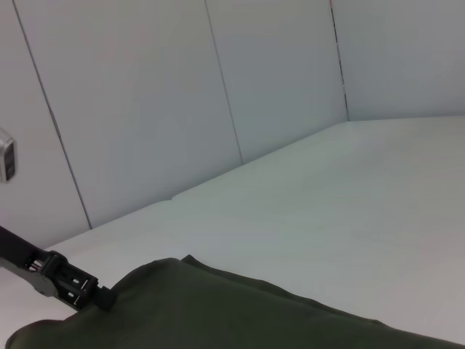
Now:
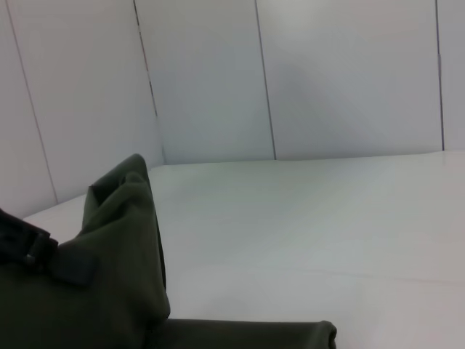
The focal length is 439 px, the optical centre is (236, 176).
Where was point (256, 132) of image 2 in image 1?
out of view
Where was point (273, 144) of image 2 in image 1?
out of view
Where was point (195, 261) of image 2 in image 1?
[411, 246]
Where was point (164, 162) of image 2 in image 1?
[347, 118]
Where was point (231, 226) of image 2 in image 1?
[449, 202]
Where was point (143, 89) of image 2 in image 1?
[326, 39]
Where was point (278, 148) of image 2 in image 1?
out of view
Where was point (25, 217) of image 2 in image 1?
[215, 177]
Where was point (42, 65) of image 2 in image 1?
[228, 22]
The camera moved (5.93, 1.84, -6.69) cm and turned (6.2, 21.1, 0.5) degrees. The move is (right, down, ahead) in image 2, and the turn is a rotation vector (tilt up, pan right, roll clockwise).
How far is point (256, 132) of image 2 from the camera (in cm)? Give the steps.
Same point in image 1: out of view, so can't triangulate
Depth by eye ≈ 114.4 cm
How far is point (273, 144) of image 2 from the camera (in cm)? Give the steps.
Same point in image 1: out of view, so can't triangulate
Depth by eye ≈ 112.9 cm
